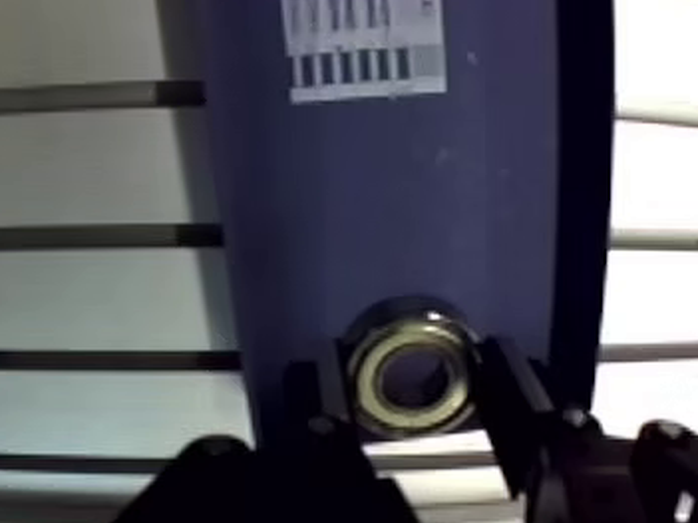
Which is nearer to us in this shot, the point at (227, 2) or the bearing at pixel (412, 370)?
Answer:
bearing at pixel (412, 370)
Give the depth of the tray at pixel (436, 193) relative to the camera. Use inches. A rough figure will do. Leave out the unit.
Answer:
10
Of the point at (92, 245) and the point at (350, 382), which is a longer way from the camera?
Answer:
point at (92, 245)
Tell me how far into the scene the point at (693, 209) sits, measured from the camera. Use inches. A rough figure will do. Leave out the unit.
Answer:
11
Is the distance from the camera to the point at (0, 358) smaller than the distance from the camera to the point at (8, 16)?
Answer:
No
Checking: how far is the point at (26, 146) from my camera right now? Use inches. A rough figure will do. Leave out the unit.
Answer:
9
